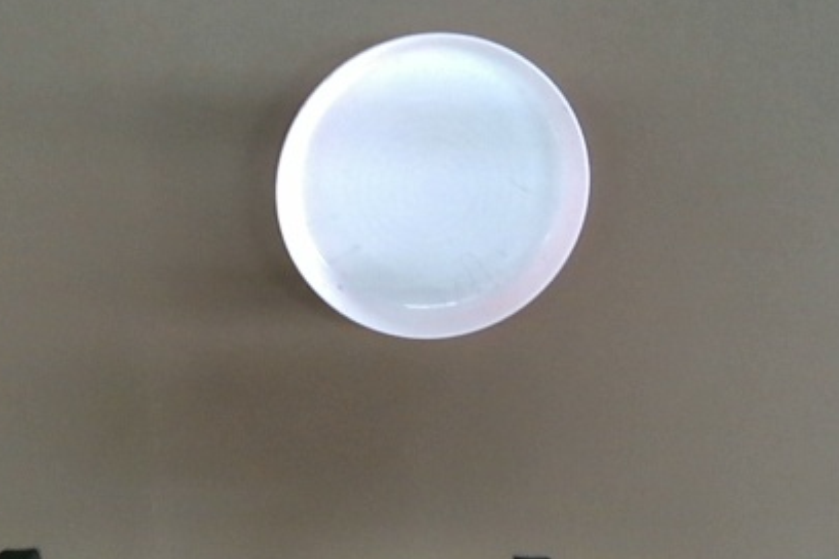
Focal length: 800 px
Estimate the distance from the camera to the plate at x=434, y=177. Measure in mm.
483
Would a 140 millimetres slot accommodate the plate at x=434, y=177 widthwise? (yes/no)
No
